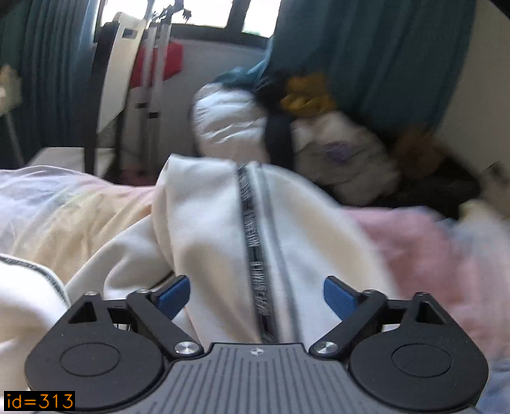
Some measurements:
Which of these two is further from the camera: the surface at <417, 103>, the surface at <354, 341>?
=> surface at <417, 103>
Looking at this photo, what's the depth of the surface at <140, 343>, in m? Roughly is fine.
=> 0.06
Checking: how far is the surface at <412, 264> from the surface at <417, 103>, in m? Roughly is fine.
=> 1.47
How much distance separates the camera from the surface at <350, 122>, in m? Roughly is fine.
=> 0.79
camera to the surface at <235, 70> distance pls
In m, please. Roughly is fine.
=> 0.86
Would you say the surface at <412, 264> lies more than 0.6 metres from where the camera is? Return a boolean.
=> false
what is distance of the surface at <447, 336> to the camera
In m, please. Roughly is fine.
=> 0.05
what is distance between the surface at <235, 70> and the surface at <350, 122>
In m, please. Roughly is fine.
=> 0.53
